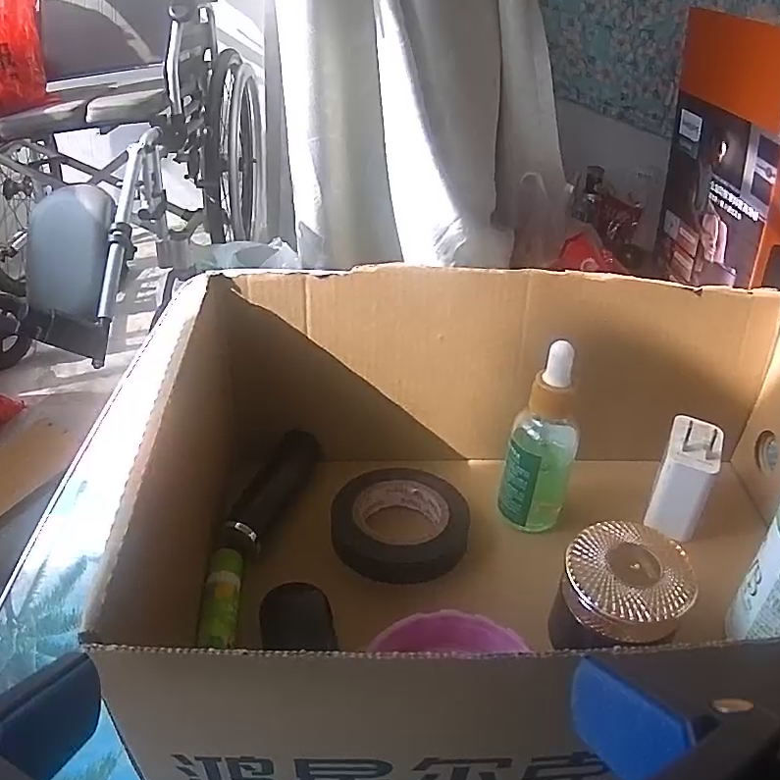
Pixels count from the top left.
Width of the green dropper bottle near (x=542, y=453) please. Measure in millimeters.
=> 33
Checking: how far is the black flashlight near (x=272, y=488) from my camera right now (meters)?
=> 0.36
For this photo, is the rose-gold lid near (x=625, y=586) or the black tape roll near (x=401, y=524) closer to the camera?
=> rose-gold lid
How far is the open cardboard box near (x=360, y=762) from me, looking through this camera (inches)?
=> 8
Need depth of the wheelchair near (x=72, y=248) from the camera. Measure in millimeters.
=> 1021
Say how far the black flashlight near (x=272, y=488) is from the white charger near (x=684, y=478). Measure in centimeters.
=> 21
